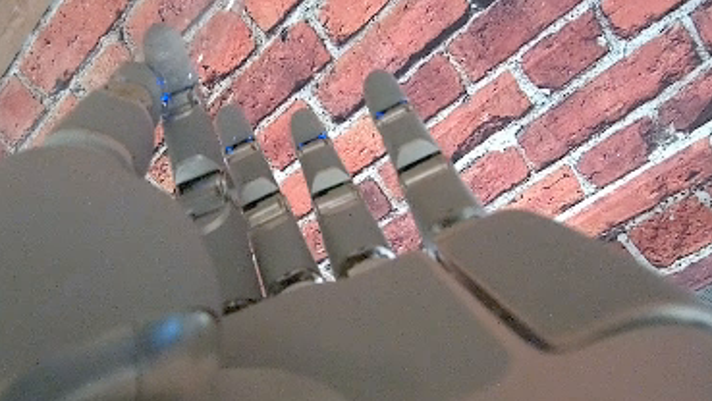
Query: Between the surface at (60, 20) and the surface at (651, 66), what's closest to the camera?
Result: surface at (60, 20)
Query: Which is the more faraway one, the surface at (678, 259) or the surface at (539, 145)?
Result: surface at (678, 259)
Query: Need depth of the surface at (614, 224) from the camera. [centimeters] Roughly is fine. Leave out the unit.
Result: 66
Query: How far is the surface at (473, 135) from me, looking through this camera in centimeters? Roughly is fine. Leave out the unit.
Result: 58
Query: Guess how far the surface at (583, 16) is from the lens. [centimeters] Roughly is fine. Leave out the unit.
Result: 53
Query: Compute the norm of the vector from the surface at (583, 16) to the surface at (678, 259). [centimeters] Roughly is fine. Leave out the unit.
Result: 34
